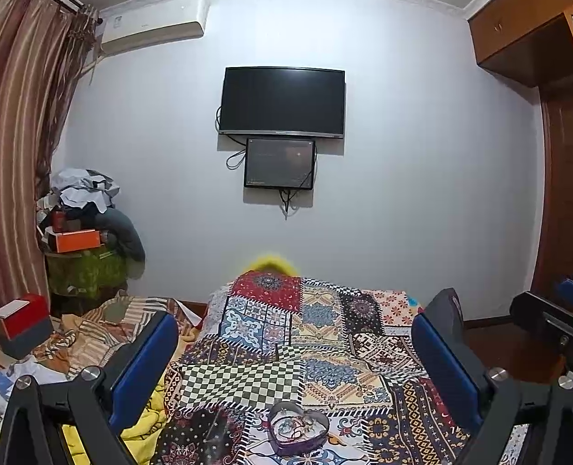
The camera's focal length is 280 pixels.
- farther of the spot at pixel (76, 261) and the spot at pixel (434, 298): spot at pixel (434, 298)
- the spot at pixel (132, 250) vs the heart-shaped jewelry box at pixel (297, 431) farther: spot at pixel (132, 250)
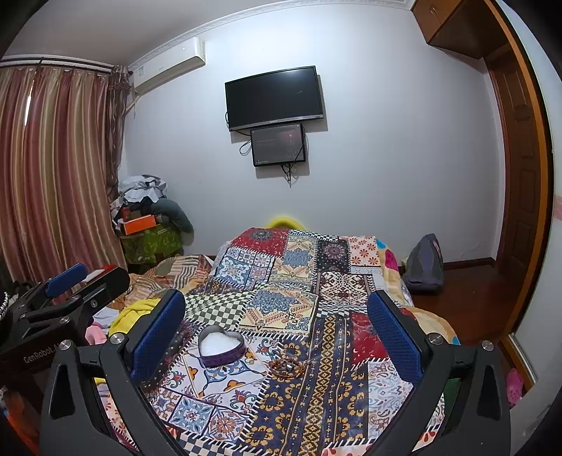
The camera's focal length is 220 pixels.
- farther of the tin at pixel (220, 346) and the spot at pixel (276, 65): spot at pixel (276, 65)
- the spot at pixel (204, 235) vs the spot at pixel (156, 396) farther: spot at pixel (204, 235)
